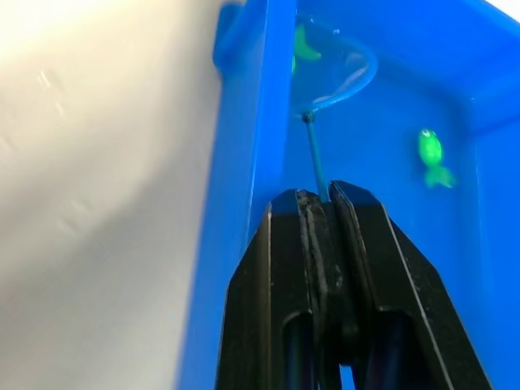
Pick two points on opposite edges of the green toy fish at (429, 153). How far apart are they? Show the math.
True size ≈ 3.9 cm
Opposite edges: (420, 131), (442, 184)
Size in the image = √((442 - 420)² + (184 - 131)²) = 57 px
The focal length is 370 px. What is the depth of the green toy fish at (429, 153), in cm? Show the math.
Depth = focal length × true size / size in the image = 370 × 3.9 / 57 = 25.3 cm
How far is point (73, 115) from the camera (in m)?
0.161
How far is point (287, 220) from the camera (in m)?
0.069
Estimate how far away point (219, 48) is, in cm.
18.9
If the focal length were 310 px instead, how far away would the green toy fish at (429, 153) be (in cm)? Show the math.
Depth = focal length × true size / size in the image = 310 × 3.9 / 57 = 21.2 cm
